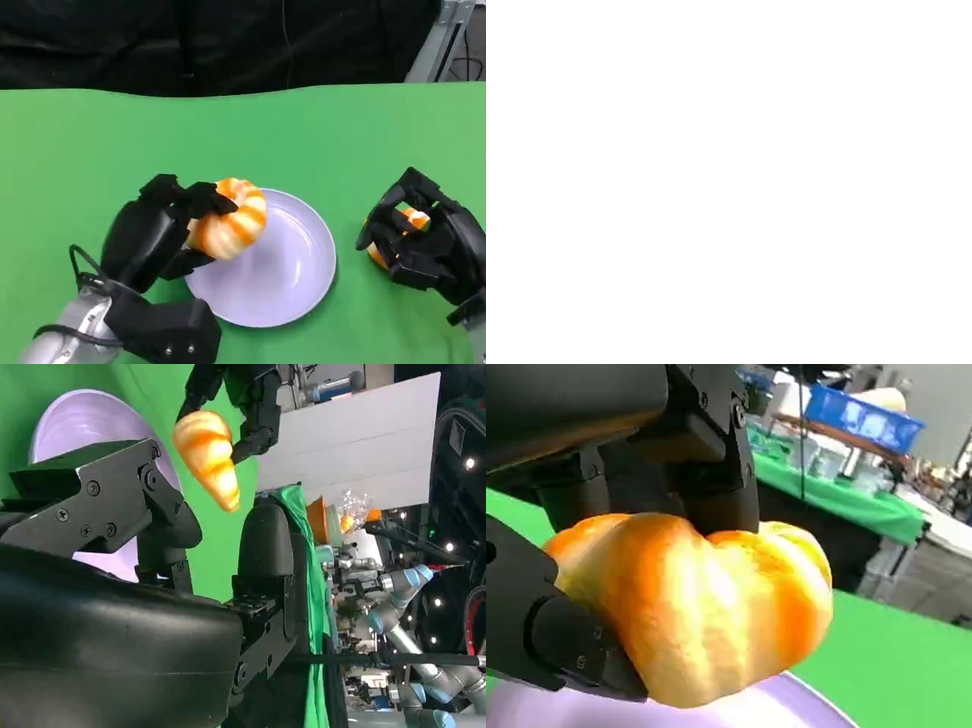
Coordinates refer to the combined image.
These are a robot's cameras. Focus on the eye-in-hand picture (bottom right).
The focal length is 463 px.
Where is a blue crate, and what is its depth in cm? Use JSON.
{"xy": [868, 418], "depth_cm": 91.6}
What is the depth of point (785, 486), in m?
0.863
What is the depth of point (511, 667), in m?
0.089
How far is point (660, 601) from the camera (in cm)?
11.4
